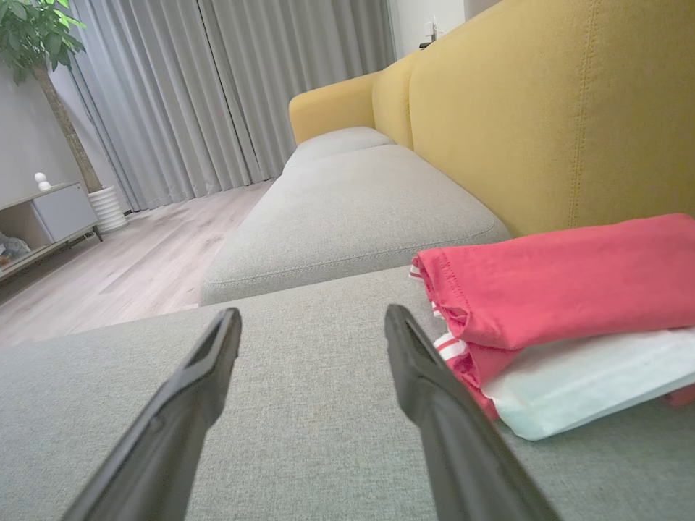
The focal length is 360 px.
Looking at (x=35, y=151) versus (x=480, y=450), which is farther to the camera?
(x=35, y=151)

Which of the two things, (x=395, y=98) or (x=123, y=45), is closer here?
(x=395, y=98)

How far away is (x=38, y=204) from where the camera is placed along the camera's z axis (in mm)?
2142

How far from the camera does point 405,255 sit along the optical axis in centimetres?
57.4

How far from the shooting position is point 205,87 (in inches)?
129.66

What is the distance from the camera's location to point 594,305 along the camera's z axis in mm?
202

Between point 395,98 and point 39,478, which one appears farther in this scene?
point 395,98

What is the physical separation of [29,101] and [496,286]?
3.793 metres

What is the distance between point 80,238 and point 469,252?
11.646ft

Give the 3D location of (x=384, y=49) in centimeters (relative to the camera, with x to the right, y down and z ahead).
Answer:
(31.6, -184.2, 329.6)

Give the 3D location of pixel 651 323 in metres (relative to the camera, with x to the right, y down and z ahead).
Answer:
(0.155, 0.032, 0.191)

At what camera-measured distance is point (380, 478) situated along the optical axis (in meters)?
0.181

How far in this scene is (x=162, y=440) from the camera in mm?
61

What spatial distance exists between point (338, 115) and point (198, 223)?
1.278 metres

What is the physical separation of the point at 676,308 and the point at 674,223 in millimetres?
110

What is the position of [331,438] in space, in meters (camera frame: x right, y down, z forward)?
(-0.009, 0.107, 0.205)

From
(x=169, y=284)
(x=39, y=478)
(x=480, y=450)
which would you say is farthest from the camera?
(x=169, y=284)

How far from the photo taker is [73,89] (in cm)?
318.1

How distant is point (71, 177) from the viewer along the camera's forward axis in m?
2.893

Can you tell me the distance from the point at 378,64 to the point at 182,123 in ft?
6.233

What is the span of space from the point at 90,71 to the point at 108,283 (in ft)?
8.703

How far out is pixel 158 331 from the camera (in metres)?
0.383

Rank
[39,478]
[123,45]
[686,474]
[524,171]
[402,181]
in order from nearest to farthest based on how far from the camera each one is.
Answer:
[686,474] < [39,478] < [524,171] < [402,181] < [123,45]
